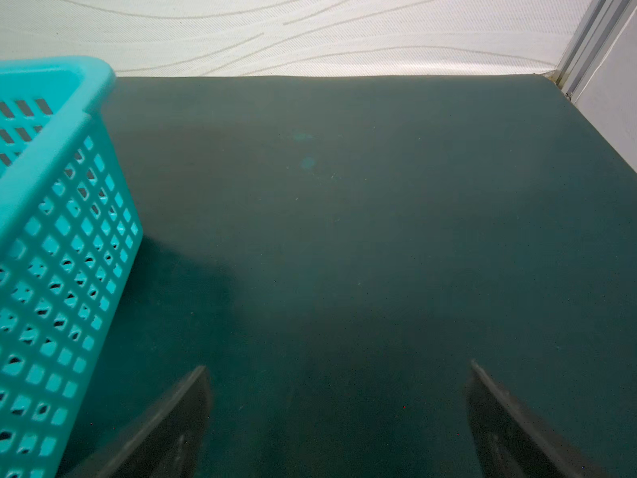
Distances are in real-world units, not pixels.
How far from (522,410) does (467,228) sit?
0.17 meters

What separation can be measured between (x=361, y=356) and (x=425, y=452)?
51mm

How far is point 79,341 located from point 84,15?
44.6cm

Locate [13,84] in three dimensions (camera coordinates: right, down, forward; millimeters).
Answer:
(-194, -91, 176)

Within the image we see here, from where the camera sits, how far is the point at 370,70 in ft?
1.25

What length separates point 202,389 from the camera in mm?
92

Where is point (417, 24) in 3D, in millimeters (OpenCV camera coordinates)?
(129, -259, 342)

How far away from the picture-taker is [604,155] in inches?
10.28

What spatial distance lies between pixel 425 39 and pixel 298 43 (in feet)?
0.57

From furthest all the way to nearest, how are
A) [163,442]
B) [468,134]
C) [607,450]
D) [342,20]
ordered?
1. [342,20]
2. [468,134]
3. [607,450]
4. [163,442]

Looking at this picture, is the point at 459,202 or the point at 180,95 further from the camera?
the point at 180,95

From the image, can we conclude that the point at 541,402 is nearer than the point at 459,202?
Yes

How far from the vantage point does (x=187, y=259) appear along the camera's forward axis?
0.674 ft

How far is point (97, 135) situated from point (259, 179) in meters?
0.12

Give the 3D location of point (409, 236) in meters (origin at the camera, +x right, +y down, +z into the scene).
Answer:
(0.072, -0.002, 0.209)

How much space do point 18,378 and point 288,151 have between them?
23.5cm

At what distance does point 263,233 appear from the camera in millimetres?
218

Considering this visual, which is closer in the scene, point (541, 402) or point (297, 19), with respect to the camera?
point (541, 402)

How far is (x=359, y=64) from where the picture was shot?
380mm

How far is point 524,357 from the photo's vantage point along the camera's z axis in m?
0.15

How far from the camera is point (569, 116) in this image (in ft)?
1.00

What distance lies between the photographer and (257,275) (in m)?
0.19

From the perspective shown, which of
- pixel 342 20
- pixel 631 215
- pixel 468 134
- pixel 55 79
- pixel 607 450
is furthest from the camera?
pixel 342 20
